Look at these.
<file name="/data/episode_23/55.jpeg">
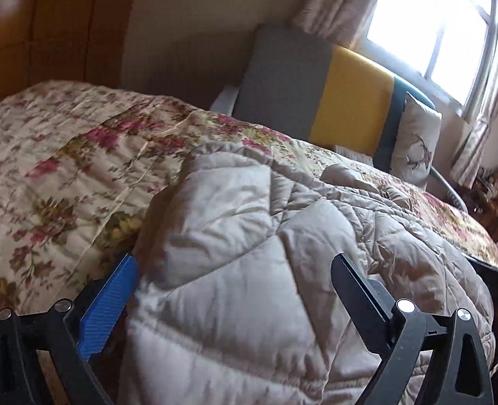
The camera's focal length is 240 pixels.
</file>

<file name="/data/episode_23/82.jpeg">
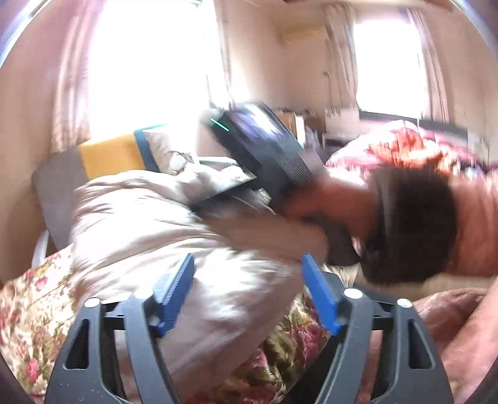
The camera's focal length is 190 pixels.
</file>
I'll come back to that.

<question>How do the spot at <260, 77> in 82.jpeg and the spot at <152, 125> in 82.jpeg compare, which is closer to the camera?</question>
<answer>The spot at <152, 125> in 82.jpeg</answer>
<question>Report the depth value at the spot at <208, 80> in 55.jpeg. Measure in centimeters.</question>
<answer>Roughly 116.9 centimeters</answer>
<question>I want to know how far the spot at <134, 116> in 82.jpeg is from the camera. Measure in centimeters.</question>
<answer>Roughly 123.7 centimeters</answer>
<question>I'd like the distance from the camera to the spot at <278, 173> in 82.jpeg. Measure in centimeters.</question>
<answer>Roughly 15.4 centimeters</answer>
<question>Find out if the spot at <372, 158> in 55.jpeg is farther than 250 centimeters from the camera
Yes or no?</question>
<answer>No</answer>
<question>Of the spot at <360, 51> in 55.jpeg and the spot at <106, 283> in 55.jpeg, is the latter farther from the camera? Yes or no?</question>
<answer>No</answer>
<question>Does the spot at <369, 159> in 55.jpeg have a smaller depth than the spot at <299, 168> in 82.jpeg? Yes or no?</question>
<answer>No</answer>
